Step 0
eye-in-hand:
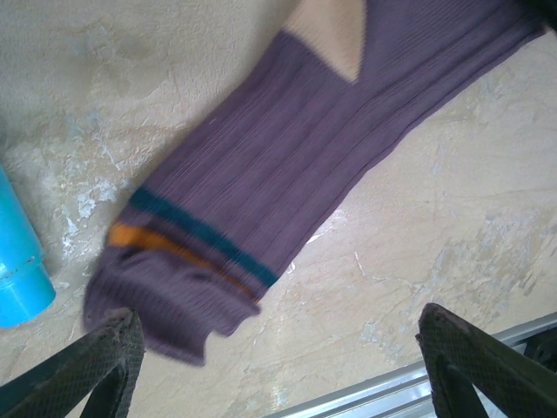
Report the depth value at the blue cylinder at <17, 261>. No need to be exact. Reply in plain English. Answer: It's 135 mm away.
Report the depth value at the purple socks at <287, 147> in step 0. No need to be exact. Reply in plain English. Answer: 181 mm from the camera.
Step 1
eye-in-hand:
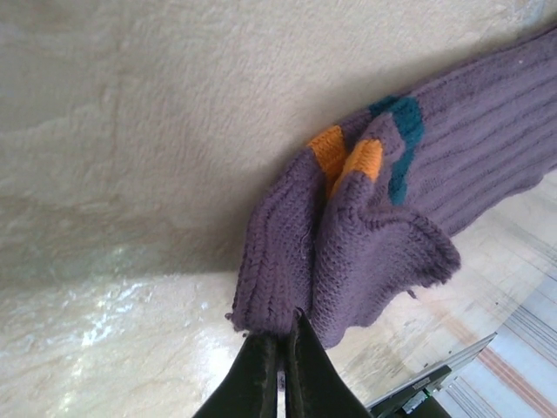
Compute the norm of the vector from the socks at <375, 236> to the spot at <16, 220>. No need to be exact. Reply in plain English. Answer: Roughly 77 mm.
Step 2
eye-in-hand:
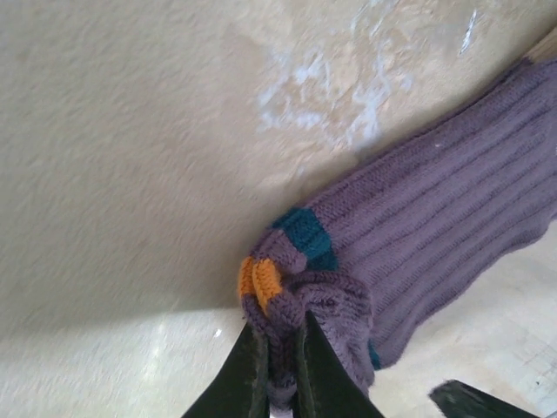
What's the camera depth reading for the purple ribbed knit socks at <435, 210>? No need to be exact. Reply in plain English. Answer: Close to 116 mm.
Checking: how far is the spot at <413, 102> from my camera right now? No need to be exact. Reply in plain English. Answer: Roughly 101 mm from the viewpoint.
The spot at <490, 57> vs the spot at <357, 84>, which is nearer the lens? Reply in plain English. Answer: The spot at <357, 84> is nearer the lens.
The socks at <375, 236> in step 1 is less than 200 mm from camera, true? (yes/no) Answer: Yes
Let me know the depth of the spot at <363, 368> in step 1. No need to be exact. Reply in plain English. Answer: The camera is 255 mm from the spot at <363, 368> in step 1.
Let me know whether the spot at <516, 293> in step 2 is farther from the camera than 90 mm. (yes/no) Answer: Yes
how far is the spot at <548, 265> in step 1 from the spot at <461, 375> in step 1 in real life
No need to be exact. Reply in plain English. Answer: 329 mm
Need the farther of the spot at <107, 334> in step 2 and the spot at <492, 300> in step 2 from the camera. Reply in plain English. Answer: Looks like the spot at <492, 300> in step 2.
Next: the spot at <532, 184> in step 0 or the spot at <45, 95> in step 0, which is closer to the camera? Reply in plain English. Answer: The spot at <45, 95> in step 0 is closer.
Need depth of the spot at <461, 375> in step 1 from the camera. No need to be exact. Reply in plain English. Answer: It's roughly 682 mm from the lens.
